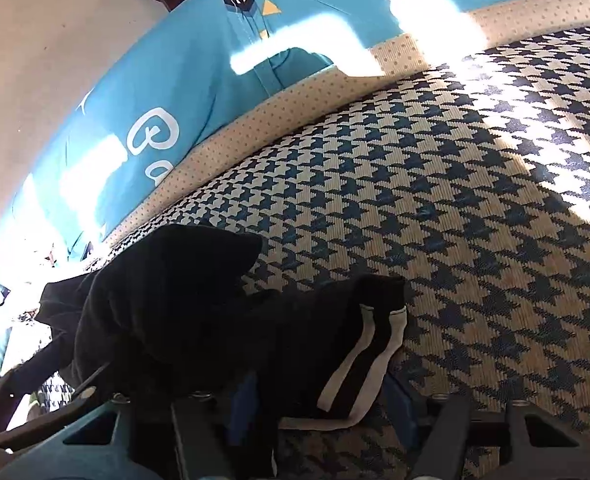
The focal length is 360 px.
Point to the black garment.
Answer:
(200, 315)

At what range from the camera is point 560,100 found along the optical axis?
0.184 m

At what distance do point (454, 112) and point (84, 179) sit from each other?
44.4cm

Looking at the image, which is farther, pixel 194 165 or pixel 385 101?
pixel 194 165

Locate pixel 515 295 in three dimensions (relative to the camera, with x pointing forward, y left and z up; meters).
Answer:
(0.151, -0.106, -0.024)

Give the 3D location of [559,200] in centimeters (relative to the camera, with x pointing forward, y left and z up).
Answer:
(15.7, -14.0, 2.7)

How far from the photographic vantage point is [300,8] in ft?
0.931

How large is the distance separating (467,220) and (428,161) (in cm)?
5.5

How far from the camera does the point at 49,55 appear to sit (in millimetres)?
828

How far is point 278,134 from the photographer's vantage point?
0.340 metres

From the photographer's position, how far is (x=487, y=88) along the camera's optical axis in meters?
0.226

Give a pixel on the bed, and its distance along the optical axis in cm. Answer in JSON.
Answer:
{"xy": [537, 188], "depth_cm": 16.8}

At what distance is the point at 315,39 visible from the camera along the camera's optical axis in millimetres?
299

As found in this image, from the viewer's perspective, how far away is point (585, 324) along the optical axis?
4.83 inches

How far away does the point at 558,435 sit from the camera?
0.059 meters

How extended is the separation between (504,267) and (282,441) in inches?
6.01

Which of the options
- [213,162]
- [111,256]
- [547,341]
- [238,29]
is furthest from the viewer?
[111,256]

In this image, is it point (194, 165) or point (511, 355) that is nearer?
point (511, 355)

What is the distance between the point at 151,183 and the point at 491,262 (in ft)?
1.205
